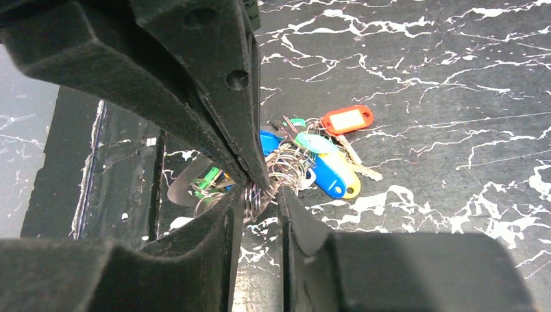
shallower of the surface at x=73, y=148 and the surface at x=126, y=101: The surface at x=126, y=101
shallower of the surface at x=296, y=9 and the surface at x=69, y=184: The surface at x=69, y=184
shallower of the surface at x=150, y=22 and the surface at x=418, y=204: The surface at x=150, y=22
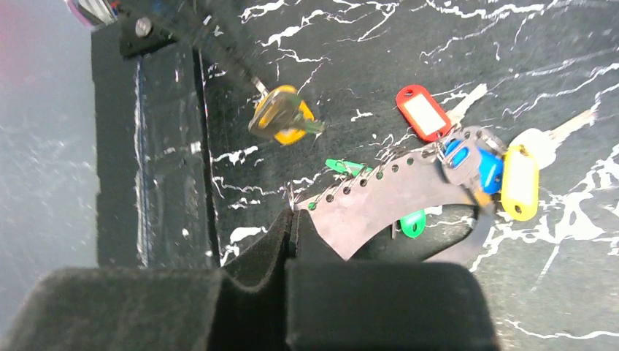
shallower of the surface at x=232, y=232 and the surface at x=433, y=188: The surface at x=433, y=188
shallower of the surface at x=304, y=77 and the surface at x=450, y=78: The surface at x=450, y=78
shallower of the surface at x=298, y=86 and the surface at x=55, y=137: The surface at x=298, y=86
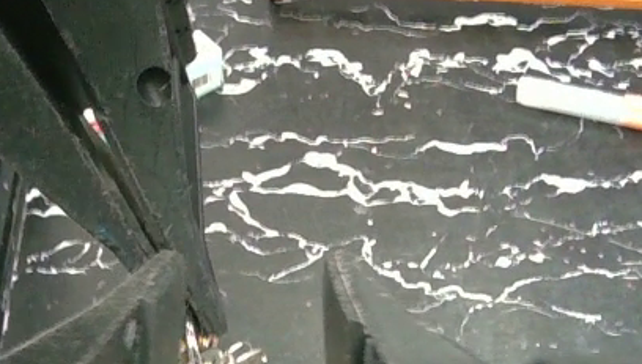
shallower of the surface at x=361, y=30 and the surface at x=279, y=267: The surface at x=279, y=267
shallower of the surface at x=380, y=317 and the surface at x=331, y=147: The surface at x=380, y=317
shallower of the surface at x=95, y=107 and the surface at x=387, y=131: The surface at x=95, y=107
